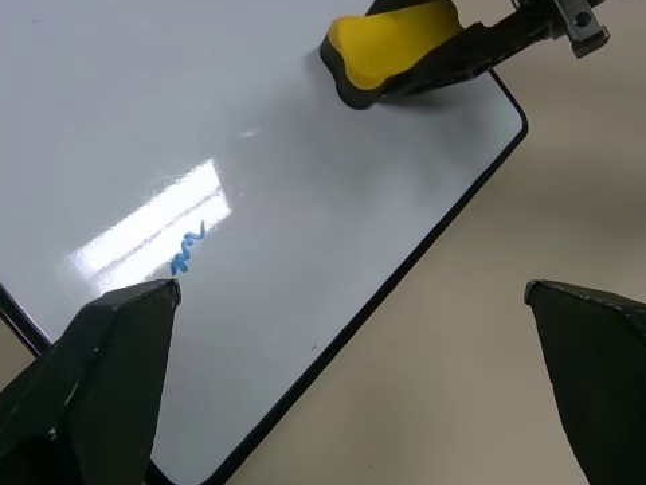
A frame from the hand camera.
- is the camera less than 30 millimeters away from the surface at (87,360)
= No
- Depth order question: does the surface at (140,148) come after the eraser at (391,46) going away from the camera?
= No
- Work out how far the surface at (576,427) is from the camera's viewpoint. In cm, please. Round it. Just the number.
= 8
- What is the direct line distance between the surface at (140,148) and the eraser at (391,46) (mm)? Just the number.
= 116
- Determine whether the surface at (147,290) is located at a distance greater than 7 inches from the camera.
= No
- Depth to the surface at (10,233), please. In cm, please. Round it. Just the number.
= 14
